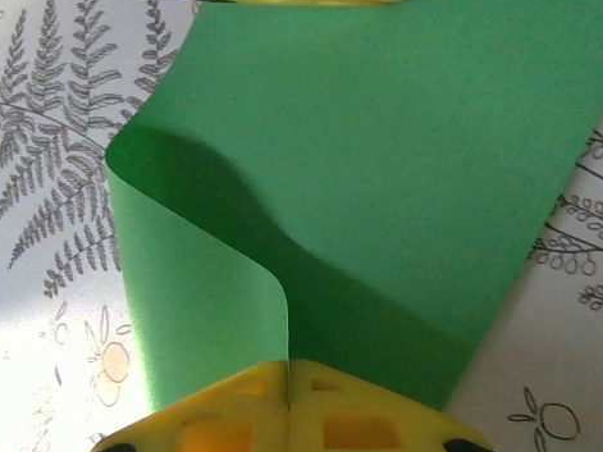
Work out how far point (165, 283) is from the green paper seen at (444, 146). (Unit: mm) Just about 71 millimeters.
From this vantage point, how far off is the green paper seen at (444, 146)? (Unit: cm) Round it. It's 9 centimeters away.
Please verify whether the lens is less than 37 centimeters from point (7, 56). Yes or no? Yes.
